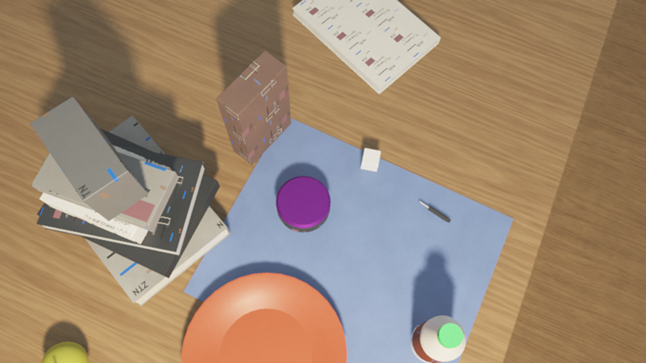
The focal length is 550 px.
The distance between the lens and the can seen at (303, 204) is 84 cm.
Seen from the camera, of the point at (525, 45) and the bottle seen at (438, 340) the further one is the point at (525, 45).
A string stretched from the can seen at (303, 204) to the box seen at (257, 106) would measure 17 cm.
